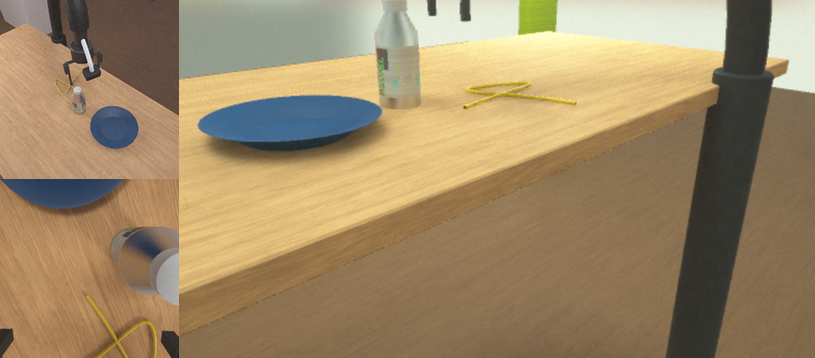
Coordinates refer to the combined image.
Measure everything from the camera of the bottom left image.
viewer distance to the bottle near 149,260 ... 0.097 metres.
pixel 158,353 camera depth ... 0.248 metres.
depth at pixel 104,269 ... 0.217 metres.
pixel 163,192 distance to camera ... 0.190 metres.
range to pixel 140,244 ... 0.107 metres.
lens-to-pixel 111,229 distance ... 0.203 metres.
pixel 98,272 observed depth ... 0.218 metres.
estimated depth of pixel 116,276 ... 0.219 metres.
